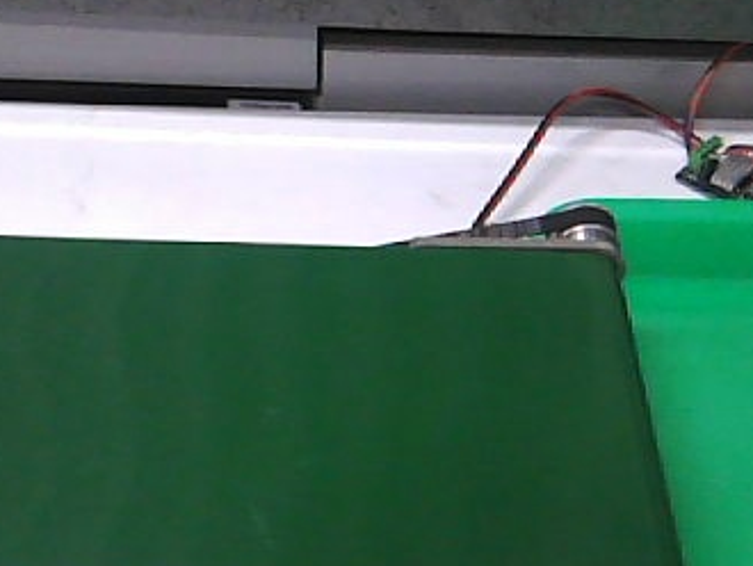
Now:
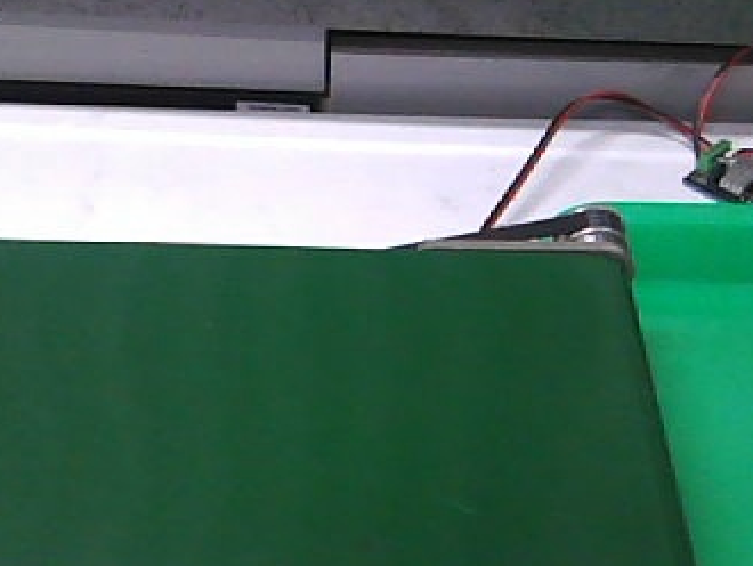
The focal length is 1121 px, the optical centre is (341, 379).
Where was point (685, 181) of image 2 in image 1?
[677, 177]
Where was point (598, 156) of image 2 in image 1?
[590, 153]
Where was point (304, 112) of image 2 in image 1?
[296, 110]
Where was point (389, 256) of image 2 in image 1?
[382, 254]
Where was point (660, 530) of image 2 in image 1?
[651, 526]
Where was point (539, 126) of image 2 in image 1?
[531, 123]
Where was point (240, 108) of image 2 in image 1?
[232, 106]
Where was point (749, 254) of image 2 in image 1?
[741, 250]
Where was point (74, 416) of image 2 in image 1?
[65, 414]
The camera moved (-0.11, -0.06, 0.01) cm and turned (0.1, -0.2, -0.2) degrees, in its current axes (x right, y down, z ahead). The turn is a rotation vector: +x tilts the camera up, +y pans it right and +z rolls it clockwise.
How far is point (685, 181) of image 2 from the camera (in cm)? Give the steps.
Same point in image 1: (677, 177)
Lens distortion: small
With the camera's turn undone = (677, 177) rotated by (-0.1, 0.2, 0.2) degrees = (682, 180)
Parallax in x = 682 - 685 = -3 px, too small to triangulate
Depth by eye ≈ 55.0 cm
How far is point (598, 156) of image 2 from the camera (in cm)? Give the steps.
Same point in image 1: (590, 153)
Lens distortion: small
With the camera's turn undone = (590, 153) rotated by (-0.1, 0.2, 0.2) degrees = (595, 156)
Parallax in x = 595 - 598 = -3 px, too small to triangulate
Depth by eye ≈ 56.4 cm
